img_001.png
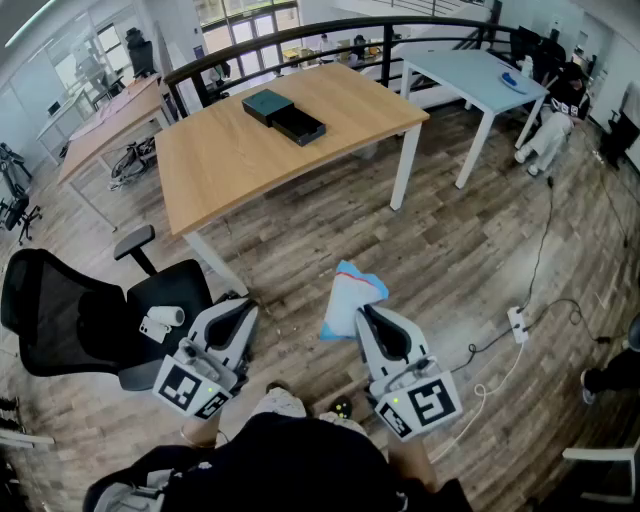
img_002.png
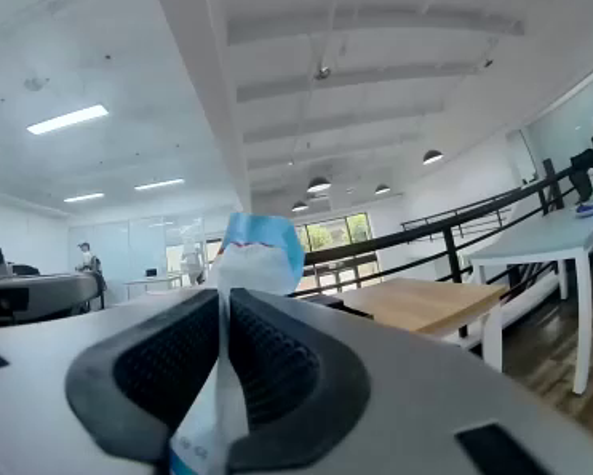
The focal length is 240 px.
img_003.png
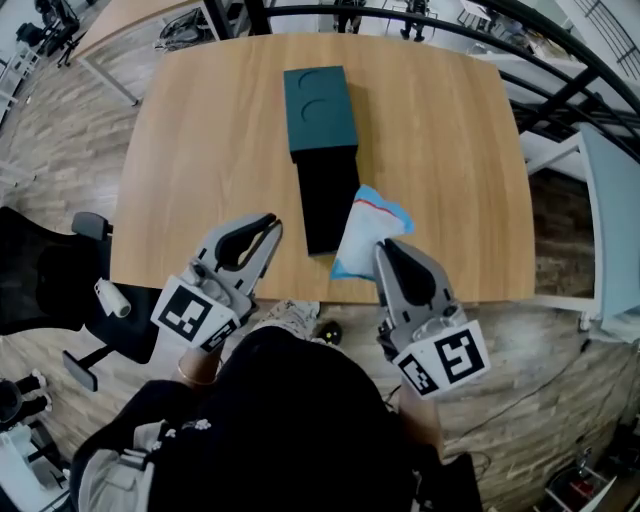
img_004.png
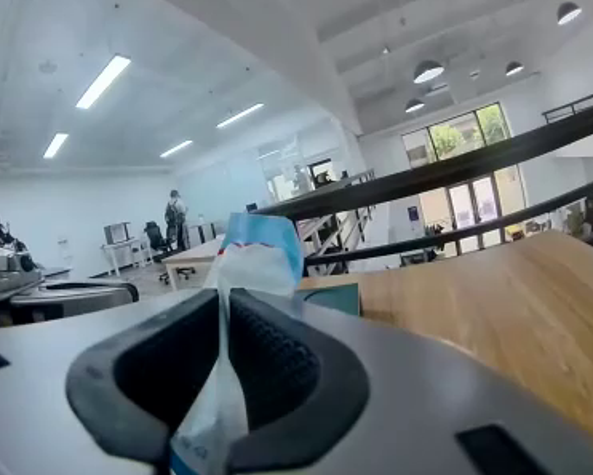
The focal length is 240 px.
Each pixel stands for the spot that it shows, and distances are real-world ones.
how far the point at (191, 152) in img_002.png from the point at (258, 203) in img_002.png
3.46 m
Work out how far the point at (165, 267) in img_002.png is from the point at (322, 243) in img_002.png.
5.18 m
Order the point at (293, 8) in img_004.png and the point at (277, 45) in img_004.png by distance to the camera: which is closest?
the point at (277, 45) in img_004.png
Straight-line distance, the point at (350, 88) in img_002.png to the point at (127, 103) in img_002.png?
4.42 m
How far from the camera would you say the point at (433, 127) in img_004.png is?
6.65 m
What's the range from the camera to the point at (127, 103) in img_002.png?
2.97 m
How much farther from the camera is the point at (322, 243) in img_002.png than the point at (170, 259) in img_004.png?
6.91 m
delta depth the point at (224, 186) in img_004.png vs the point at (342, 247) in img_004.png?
3.85 m
